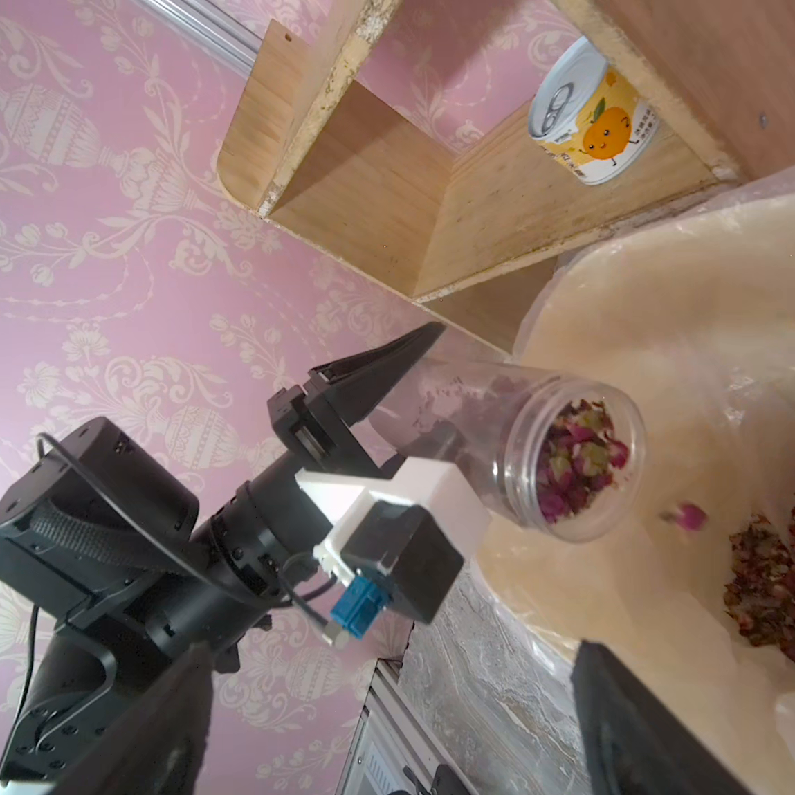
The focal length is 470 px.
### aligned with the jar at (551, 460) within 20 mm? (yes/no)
No.

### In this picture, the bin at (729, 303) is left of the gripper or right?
Right.

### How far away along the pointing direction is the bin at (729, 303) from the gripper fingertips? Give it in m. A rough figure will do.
Approx. 0.21 m.

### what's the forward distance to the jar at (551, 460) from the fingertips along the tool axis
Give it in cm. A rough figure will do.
Approx. 7 cm.

